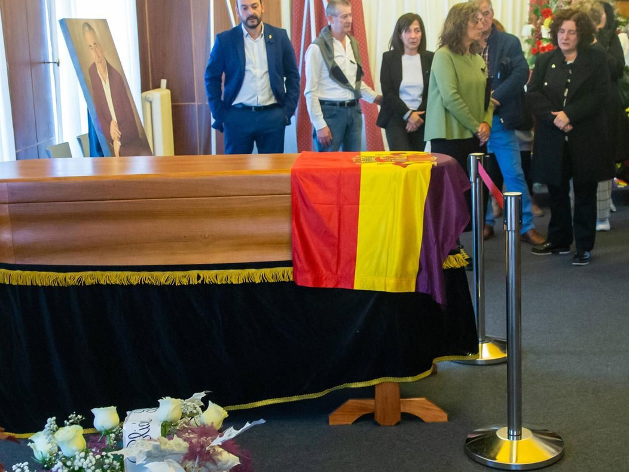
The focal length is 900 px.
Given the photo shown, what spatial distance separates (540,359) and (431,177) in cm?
118

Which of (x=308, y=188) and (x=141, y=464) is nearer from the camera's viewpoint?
(x=141, y=464)

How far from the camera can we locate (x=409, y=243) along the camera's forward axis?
2797mm

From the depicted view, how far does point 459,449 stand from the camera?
9.34ft

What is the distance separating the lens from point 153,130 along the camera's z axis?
7.11 metres

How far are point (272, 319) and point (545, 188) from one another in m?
4.70

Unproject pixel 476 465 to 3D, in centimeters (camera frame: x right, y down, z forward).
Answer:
(49, 69, 274)

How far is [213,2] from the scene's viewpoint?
7.74 m

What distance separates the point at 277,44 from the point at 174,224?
287 cm

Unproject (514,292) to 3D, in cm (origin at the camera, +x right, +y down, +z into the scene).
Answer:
(60, 17, 268)

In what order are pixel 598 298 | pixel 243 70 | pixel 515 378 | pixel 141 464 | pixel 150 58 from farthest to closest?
pixel 150 58
pixel 243 70
pixel 598 298
pixel 515 378
pixel 141 464

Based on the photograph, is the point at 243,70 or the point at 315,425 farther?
the point at 243,70

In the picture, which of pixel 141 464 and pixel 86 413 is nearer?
pixel 141 464

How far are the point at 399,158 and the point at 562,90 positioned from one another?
7.49ft

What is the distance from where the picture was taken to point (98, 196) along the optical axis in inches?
109

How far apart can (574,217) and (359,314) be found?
253 cm

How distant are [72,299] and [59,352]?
18cm

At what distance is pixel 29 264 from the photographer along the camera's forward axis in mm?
2847

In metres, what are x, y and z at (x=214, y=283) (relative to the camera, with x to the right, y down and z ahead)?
(-0.32, 0.15, 2.87)

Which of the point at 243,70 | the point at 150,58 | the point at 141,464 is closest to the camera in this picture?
the point at 141,464

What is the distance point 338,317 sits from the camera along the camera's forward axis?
2.94 m

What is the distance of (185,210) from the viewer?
2.79 meters

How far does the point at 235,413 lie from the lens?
3147 mm
